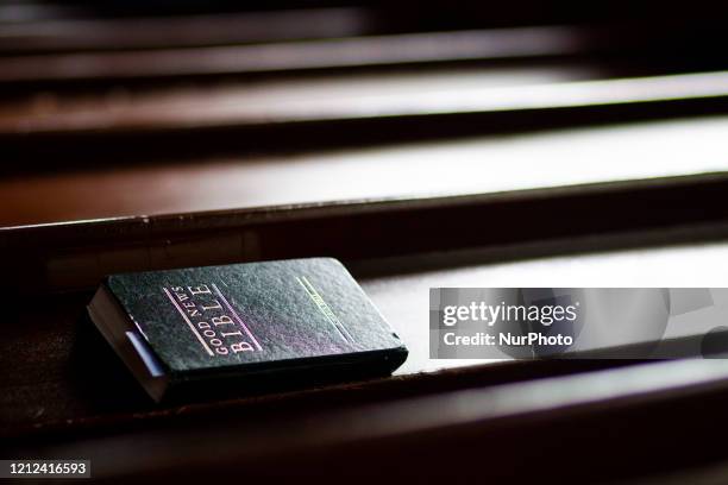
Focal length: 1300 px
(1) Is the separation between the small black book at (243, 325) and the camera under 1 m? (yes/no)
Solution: Yes
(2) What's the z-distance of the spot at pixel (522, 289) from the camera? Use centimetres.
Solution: I'd estimate 99.7 cm.
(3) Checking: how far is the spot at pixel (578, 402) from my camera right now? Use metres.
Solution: Maybe 0.969 m.
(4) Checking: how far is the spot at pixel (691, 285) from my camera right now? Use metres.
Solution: The depth is 1.014 m.
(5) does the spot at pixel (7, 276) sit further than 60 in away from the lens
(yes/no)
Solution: No
